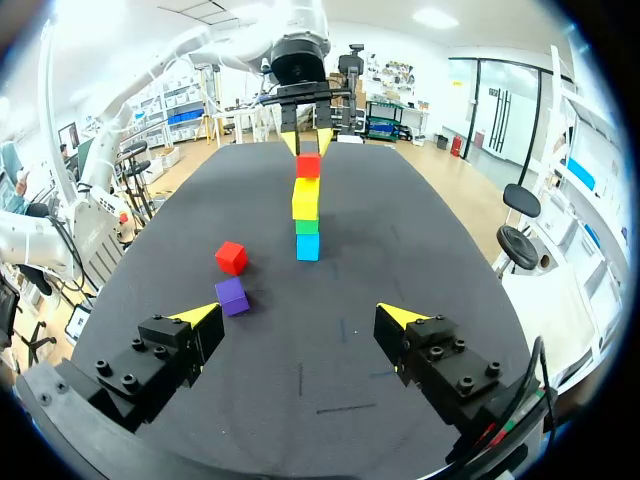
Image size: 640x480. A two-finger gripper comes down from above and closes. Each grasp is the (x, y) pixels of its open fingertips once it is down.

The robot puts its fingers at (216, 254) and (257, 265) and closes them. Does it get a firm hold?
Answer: Yes

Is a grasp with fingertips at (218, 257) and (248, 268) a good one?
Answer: Yes

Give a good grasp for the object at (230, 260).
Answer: [[206, 273], [261, 258]]

